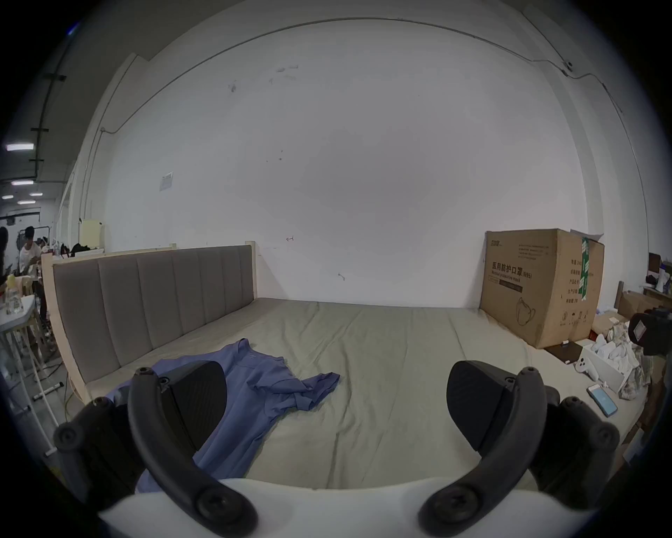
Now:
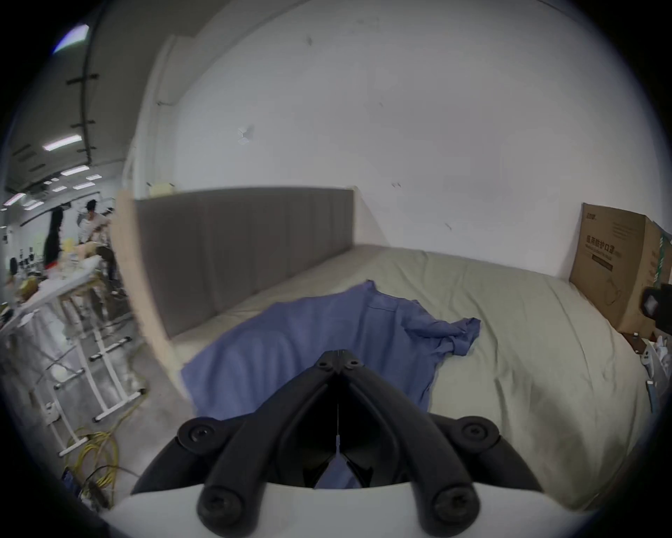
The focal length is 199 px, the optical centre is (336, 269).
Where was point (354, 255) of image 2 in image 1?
[248, 311]
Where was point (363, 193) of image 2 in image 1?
[261, 248]
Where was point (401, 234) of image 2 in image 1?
[298, 287]
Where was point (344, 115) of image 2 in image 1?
[250, 171]
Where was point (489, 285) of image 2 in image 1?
[373, 332]
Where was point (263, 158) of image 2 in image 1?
[179, 210]
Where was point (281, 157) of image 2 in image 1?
[194, 211]
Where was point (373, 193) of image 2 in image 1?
[271, 248]
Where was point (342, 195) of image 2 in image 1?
[236, 254]
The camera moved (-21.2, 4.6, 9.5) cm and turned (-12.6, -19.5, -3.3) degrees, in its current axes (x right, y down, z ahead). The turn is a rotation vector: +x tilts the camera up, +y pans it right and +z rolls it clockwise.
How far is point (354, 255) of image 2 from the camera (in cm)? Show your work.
In image 1: (248, 311)
Lens distortion: too large to triangulate
Estimated depth ≈ 106.4 cm
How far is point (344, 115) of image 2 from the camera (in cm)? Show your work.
In image 1: (250, 171)
Lens distortion: too large to triangulate
Estimated depth ≈ 109.1 cm
